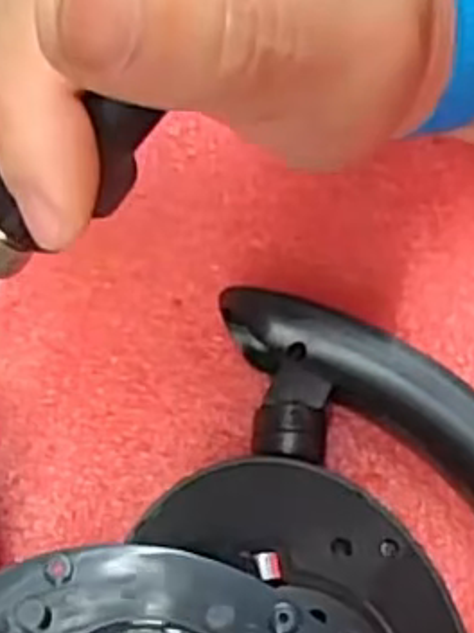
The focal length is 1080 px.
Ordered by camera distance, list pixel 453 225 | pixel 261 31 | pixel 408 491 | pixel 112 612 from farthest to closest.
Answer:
pixel 453 225 → pixel 408 491 → pixel 112 612 → pixel 261 31

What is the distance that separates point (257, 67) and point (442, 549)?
0.130 m

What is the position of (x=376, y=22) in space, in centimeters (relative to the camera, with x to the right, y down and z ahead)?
(1.9, -4.1, 16.2)

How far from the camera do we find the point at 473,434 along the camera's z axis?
0.224 meters

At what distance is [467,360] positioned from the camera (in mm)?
256

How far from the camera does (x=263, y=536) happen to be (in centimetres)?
20.8

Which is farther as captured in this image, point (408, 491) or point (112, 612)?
point (408, 491)

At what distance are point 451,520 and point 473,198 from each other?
7.9 centimetres

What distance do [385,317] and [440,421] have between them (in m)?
0.040

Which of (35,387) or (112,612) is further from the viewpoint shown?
(35,387)

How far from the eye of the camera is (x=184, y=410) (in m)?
0.245

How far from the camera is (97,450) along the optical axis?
0.240m

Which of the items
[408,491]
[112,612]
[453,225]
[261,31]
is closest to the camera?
[261,31]

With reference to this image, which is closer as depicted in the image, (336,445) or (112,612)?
(112,612)

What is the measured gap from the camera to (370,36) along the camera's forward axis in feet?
0.532

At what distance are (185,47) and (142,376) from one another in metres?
0.118

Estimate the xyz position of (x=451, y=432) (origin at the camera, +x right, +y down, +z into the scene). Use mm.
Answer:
(44, 24, 226)

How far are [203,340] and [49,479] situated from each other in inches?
1.89

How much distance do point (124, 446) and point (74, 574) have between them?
0.167 ft

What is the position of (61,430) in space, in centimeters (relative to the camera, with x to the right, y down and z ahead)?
(-3.9, 2.6, 24.1)

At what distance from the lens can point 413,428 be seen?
22.9 centimetres

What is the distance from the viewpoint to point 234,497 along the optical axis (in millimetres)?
210

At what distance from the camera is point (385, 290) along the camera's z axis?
26.1 cm
